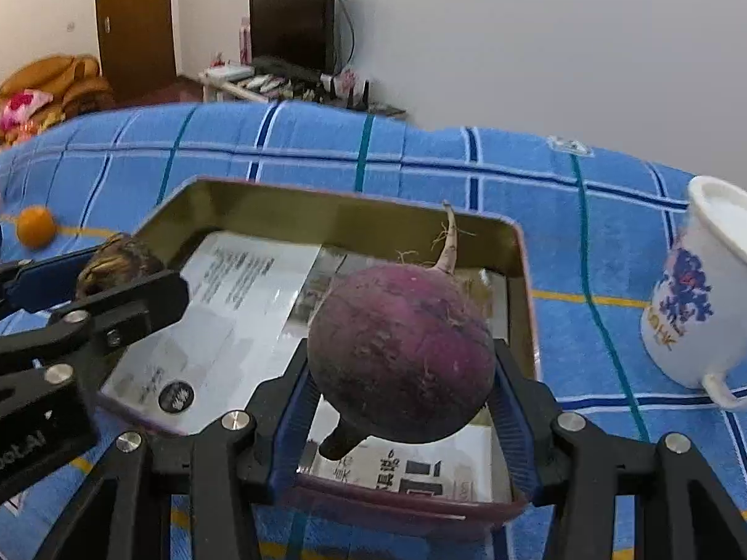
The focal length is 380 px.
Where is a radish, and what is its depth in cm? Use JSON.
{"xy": [400, 352], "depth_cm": 8.1}
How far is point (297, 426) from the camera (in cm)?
8.6
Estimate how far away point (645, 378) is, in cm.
17.3
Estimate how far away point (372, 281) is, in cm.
9.6
